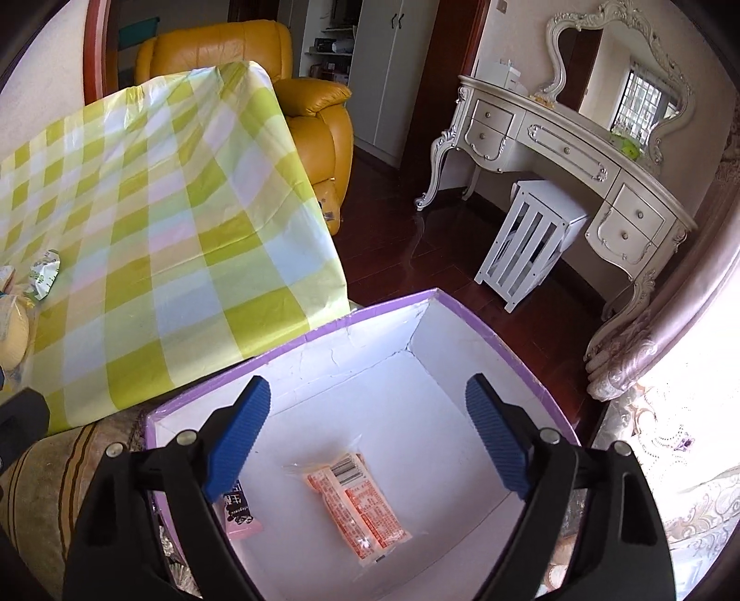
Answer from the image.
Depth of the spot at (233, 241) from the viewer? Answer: 0.247 m.
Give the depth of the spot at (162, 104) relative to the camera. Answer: 0.341 m.
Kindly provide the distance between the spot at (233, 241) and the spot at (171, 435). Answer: 0.186 m.
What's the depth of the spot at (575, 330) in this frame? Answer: 1.127 m.
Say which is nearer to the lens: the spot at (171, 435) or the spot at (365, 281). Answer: The spot at (171, 435).
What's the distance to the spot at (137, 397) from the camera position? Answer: 0.146 m.
